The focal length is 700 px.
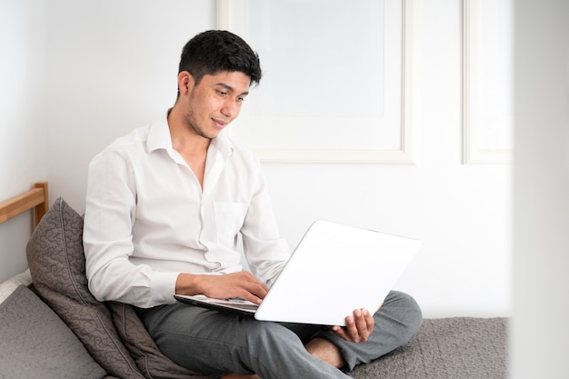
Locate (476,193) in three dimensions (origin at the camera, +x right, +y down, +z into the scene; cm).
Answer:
(64, 1, 233)

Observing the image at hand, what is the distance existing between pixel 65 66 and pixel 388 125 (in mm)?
1054

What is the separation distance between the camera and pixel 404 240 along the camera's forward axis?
1.56m

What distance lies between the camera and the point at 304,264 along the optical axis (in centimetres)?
136

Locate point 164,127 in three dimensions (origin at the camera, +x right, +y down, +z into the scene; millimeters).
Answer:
(-312, -161, 1837)

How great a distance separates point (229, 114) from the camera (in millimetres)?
1851

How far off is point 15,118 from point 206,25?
0.66 meters

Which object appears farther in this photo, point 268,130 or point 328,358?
point 268,130

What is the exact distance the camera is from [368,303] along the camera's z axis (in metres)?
1.58

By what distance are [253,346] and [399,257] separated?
0.38 metres

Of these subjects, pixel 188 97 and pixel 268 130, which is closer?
pixel 188 97

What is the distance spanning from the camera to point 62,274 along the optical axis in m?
1.66

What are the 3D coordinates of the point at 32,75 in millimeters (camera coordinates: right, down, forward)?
(-757, -341, 2111)

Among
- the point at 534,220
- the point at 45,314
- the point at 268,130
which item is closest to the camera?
the point at 534,220

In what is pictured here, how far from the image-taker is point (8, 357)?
139 cm

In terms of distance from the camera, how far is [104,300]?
66.1 inches

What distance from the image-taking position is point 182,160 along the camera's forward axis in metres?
1.83

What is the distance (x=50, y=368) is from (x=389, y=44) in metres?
1.43

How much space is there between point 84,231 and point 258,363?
1.85 ft

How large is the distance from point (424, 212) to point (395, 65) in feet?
1.61

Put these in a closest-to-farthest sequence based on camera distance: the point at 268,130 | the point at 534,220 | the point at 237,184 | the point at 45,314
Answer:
the point at 534,220 < the point at 45,314 < the point at 237,184 < the point at 268,130

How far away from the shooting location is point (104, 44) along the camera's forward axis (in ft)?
7.36

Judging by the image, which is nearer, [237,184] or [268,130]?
[237,184]
